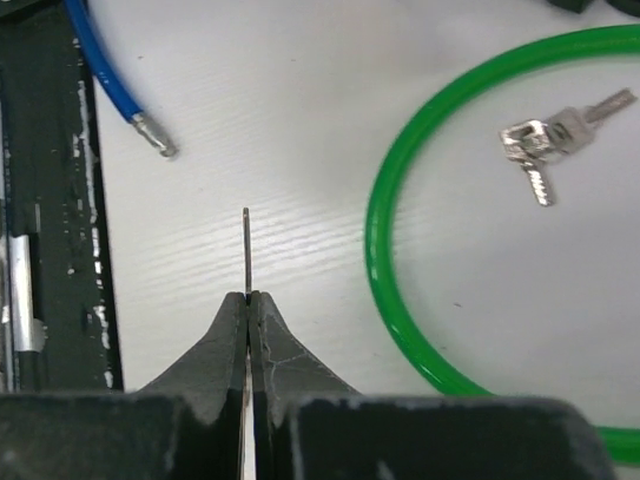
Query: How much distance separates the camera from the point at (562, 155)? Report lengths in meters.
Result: 0.247 m.
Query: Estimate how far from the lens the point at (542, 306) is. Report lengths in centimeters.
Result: 23.4 cm.
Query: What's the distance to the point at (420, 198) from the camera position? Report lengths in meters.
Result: 0.253 m.
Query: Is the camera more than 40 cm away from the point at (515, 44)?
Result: No.
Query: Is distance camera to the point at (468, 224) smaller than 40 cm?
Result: Yes.
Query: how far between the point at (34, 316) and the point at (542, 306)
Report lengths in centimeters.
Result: 26.2 cm.
